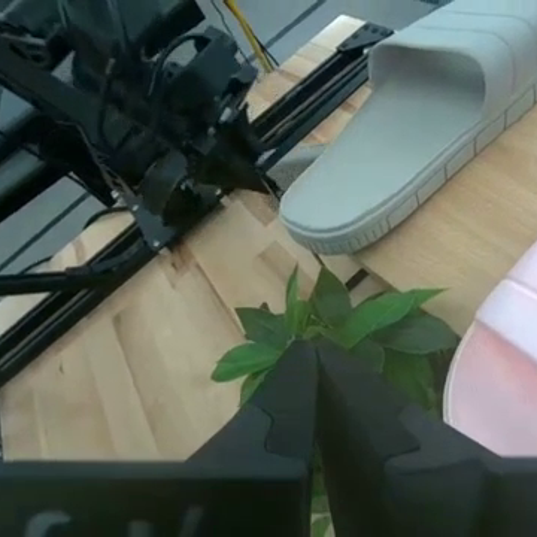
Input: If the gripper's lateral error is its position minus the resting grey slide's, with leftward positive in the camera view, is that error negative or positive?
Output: Positive
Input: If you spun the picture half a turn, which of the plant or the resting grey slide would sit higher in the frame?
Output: The plant
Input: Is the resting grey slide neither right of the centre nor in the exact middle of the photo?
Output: No
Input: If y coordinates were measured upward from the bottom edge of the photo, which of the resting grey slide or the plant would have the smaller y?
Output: The plant
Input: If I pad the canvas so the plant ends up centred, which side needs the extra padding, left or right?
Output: Right
